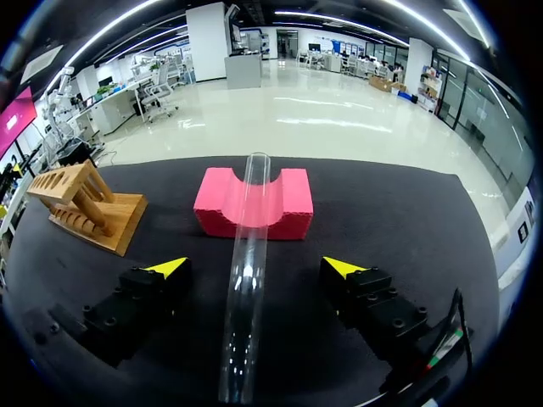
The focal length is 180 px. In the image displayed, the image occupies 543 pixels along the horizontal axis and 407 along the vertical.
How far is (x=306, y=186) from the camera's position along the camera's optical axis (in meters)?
0.12

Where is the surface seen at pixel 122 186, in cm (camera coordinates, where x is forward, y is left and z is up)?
(18.9, 18.6, 1.6)

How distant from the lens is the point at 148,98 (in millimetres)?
2205

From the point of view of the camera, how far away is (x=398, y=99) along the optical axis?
331.2 cm

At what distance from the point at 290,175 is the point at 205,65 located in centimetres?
513.7

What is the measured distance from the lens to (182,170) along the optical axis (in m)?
0.20

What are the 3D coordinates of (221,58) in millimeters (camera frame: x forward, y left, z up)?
(3491, 1015, 3585)

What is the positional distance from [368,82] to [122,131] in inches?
257.48

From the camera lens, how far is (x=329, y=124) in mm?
2056

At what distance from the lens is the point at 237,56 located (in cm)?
264.2

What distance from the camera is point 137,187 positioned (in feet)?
0.61

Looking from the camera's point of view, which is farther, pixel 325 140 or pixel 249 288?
pixel 325 140

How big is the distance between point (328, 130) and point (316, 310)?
7.198 feet

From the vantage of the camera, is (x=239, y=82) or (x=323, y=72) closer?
(x=239, y=82)

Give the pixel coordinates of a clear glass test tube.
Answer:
(246, 271)

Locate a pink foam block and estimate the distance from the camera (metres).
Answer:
[288,203], 0.115 metres

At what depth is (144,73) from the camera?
2.77 m

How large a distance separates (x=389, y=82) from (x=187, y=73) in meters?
5.84

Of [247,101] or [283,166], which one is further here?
[247,101]
